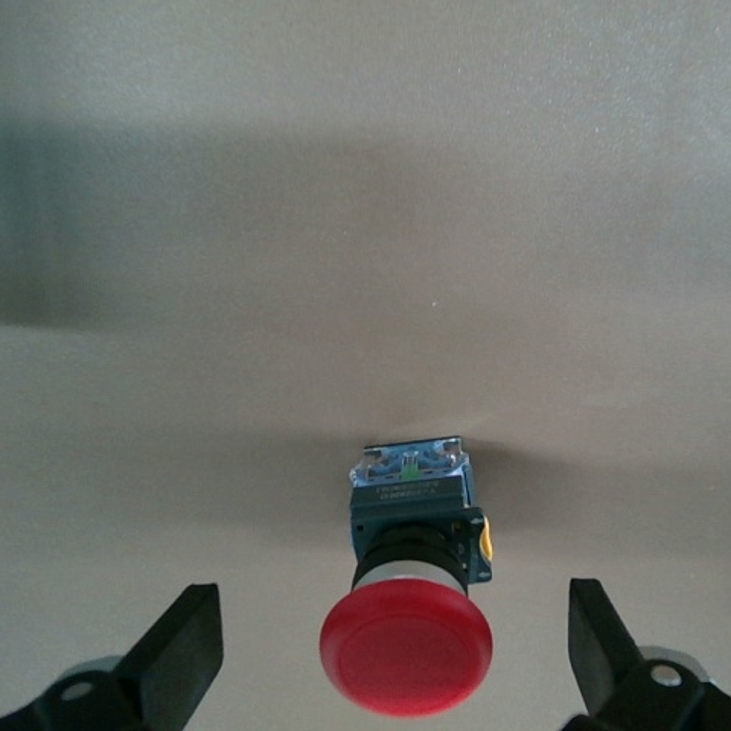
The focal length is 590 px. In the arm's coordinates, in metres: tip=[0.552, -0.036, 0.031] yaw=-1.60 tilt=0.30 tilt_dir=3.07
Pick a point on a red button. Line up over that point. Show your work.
Red button: at (405, 648)
Going straight down, the gripper lands at: (398, 595)
Gap right in the image ≈ 0.006 m
Gap up in the image ≈ 0.017 m (measured in the arm's xy plane; from this camera angle, the point appears below the landing spot)
Image right, in the arm's axes = (cos(yaw), sin(yaw)) = (cos(-1.60), sin(-1.60)) = (-0.029, -1.000)
Image up, in the arm's axes = (-sin(yaw), cos(yaw)) = (1.000, -0.029)
Move = gap right × image right + gap up × image up = 0.006 × (-0.029, -1.000) + 0.017 × (1.000, -0.029) = (0.017, -0.006) m
New position = tip + move = (0.552, -0.036) + (0.017, -0.006) = (0.569, -0.042) m
Distance to move = √(0.017² + (-0.006)²) = 0.018 m
Lined up already (within 0.02 m)? 0.018 < 0.02, so yes
